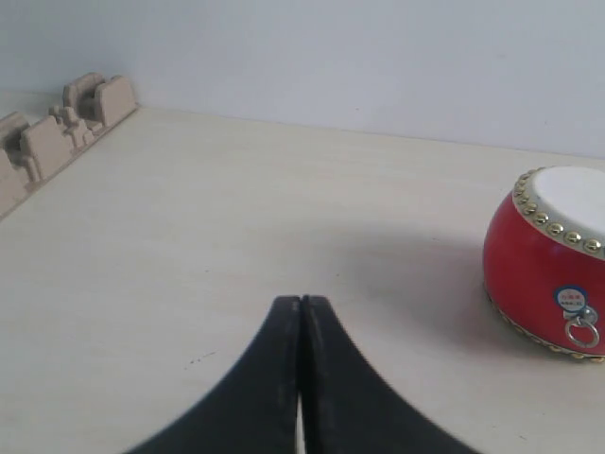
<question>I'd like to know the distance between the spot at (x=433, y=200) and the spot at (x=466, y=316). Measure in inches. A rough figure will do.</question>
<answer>7 in</answer>
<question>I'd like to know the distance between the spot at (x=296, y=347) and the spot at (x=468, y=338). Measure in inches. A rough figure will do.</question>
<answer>12 in</answer>
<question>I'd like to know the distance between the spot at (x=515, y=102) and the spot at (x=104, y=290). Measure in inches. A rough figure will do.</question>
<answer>21 in</answer>
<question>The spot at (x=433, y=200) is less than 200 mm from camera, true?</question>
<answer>no</answer>
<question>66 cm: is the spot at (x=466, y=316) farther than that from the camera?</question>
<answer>no</answer>
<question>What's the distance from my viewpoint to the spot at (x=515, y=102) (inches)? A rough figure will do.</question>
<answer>24 in</answer>
